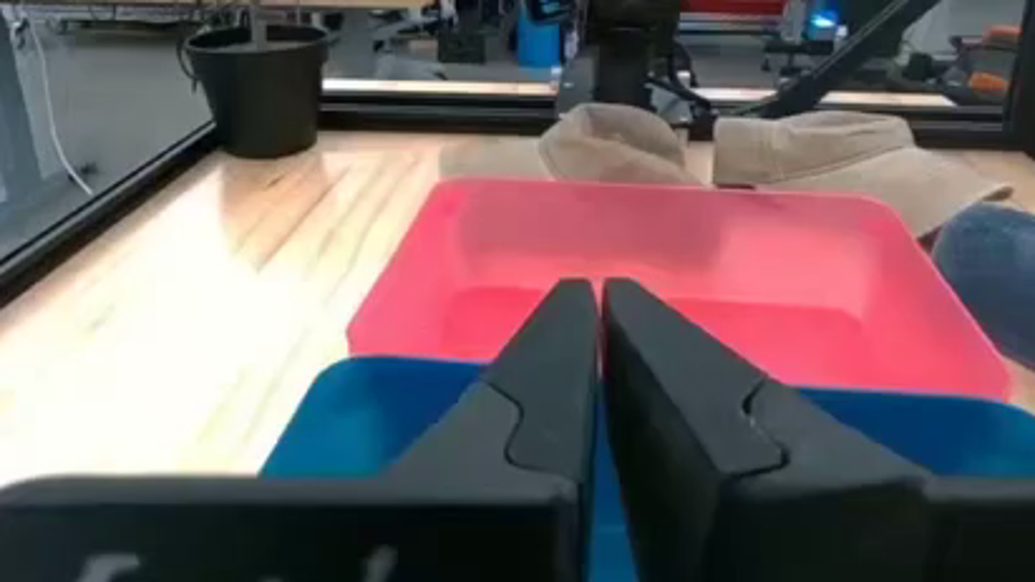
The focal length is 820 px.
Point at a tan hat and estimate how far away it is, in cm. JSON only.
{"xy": [824, 149], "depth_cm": 62.7}
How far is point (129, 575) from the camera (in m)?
0.035
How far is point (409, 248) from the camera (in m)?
0.406
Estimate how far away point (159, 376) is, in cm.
41.4
